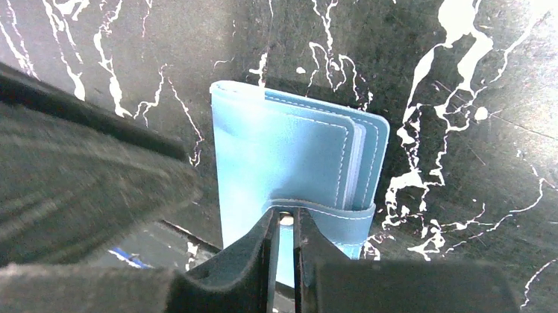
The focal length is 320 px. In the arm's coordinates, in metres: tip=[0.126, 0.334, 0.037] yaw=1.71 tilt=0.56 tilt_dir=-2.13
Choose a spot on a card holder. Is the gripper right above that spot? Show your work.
Card holder: at (300, 145)
Spot straight below the gripper: (288, 211)
Offset right in the picture ≈ 0.005 m
Offset up in the picture ≈ 0.033 m
Picture right, in the arm's axes = (cos(yaw), sin(yaw)) = (cos(1.71), sin(1.71)) = (-0.139, 0.990)
Picture up, in the arm's axes = (-sin(yaw), cos(yaw)) = (-0.990, -0.139)
Move = offset right × picture right + offset up × picture up = 0.005 × (-0.139, 0.990) + 0.033 × (-0.990, -0.139) = (-0.033, 0.000) m
Target = tip + move = (0.126, 0.334) + (-0.033, 0.000) = (0.093, 0.334) m
Length of the move = √((-0.033)² + 0.000²) = 0.033 m
Lined up (within 0.02 m)? 0.033 ≥ 0.02, so no
